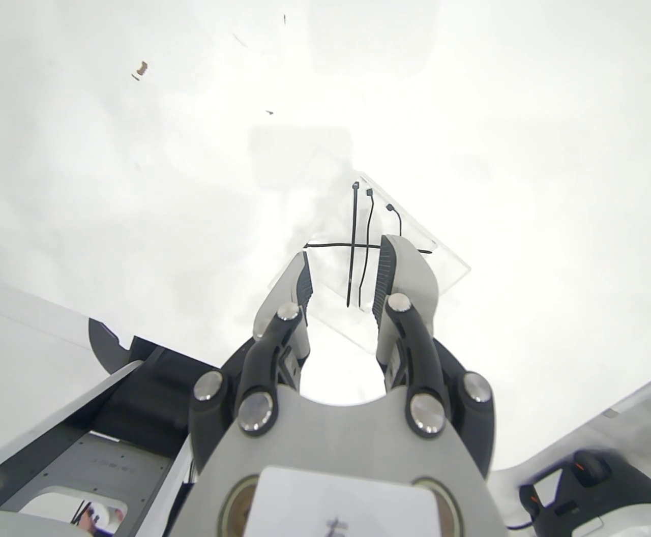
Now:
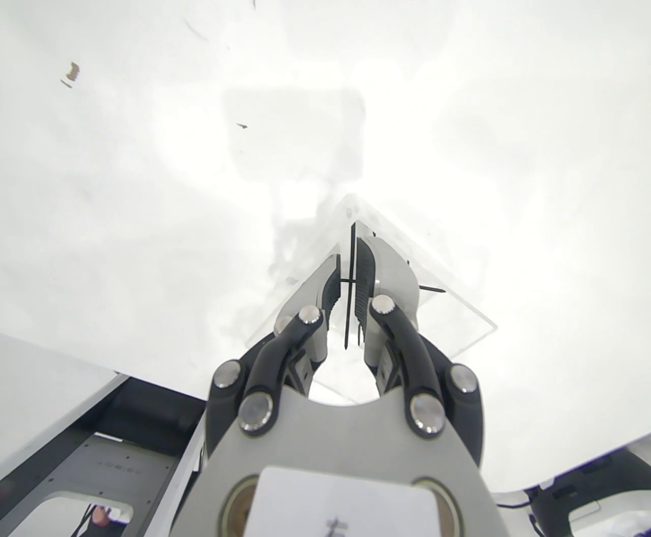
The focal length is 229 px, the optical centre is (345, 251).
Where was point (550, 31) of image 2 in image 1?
[503, 45]
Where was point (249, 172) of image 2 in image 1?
[273, 151]
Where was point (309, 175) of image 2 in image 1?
[322, 154]
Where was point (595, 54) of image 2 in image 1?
[539, 61]
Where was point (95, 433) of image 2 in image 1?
[90, 431]
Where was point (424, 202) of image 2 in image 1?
[414, 177]
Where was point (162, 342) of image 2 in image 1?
[183, 308]
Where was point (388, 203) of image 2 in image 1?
[385, 178]
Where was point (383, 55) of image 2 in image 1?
[381, 61]
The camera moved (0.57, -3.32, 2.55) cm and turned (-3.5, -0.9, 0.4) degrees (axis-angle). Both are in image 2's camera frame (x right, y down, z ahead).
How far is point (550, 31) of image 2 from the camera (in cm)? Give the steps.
Same point in image 1: (503, 45)
Lens distortion: small
Without the rotation = (503, 45) rotated by (3.5, 0.9, -0.4) degrees = (517, 14)
Disparity in x = 517 - 550 = -33 px
Pixels from centre = 517 - 345 = 172 px
Depth = (focal length · move right - pixels from centre · move ahead) / disparity = (229 · 0.57 - 172 · 2.55) / (-33) = (130.53 - 438.6) / (-33) = -308.07 / (-33) = 9.3 cm
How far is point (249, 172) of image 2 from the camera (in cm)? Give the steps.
Same point in image 1: (273, 151)
Lens distortion: small
Without the rotation = (273, 151) rotated by (3.5, 0.9, -0.4) degrees = (274, 135)
Disparity in y = 135 - 172 = -37 px
Pixels from centre = 135 - 251 = -116 px
Depth = (focal length · move down - pixels from centre · move ahead) / disparity = (229 · (-3.32) - (-116) · 2.55) / (-37) = (-760.28 - (-295.8)) / (-37) = -464.48 / (-37) = 12.6 cm
